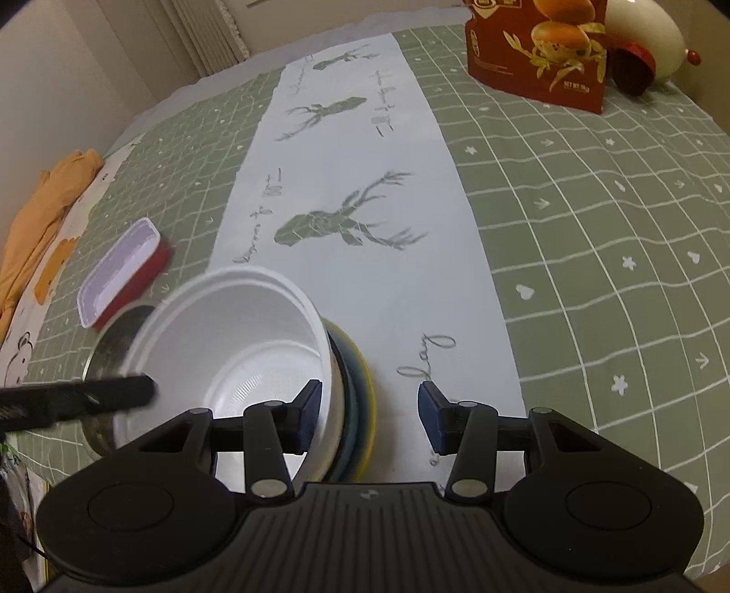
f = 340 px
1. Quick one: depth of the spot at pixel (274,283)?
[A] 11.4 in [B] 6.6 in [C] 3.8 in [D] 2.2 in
B
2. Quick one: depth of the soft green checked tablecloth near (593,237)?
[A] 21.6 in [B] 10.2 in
B
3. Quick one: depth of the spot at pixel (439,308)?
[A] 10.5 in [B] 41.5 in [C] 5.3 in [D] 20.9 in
A
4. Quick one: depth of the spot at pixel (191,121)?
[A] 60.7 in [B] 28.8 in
B
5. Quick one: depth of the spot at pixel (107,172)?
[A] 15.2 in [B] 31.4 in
B
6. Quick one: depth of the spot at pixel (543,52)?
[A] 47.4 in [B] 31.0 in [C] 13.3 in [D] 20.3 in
C
